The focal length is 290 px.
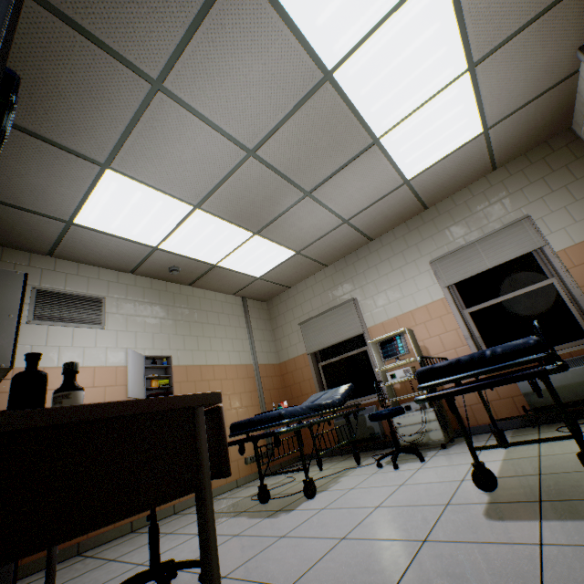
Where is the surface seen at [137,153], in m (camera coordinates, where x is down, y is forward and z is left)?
(-1.31, 2.78, 1.47)

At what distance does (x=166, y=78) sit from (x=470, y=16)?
249 cm

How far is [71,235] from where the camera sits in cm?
354

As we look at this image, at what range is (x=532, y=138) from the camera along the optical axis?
381cm

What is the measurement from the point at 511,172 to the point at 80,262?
20.2ft

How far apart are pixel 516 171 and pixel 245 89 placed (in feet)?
12.7

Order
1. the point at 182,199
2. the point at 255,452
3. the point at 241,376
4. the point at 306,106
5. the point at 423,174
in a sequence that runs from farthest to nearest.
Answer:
the point at 241,376 > the point at 423,174 > the point at 182,199 > the point at 255,452 > the point at 306,106

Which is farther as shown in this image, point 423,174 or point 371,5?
point 423,174

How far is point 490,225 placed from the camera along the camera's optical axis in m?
4.18

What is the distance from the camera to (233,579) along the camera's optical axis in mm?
1582

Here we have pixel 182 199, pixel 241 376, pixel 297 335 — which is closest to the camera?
pixel 182 199

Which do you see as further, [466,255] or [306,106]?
[466,255]

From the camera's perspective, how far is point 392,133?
127 inches

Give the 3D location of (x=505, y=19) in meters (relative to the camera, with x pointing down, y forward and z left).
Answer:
(-2.28, 2.44, -1.79)

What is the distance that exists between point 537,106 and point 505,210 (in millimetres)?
1247

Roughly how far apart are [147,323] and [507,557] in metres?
4.47

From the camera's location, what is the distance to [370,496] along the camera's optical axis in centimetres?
240

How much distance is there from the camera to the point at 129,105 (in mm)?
2385

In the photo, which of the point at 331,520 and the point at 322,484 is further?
the point at 322,484

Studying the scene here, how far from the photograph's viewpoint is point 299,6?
6.76 ft

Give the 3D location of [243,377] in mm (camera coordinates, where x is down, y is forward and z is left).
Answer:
(1559, 5336, 892)

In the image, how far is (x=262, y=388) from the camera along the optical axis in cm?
551

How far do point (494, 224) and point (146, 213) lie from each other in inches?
183
